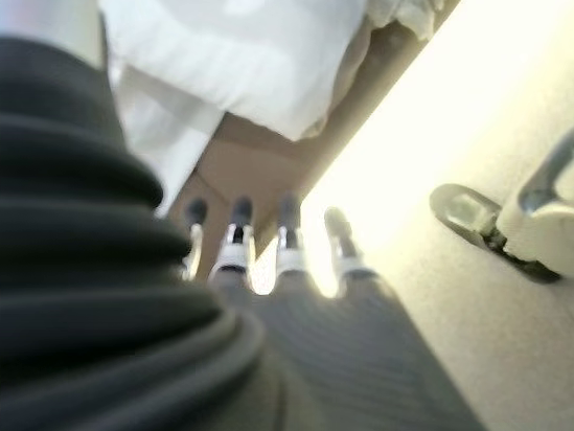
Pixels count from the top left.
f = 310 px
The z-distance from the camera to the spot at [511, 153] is 48.2 centimeters.
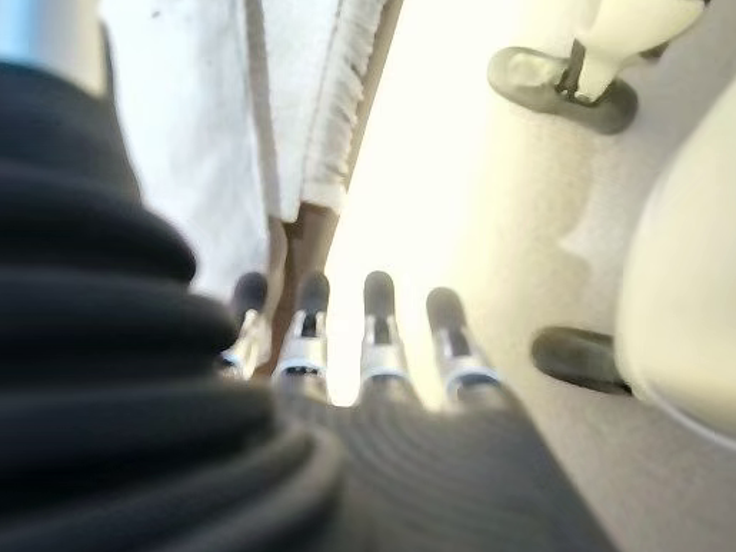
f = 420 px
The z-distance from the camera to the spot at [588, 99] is 56.1 centimeters.
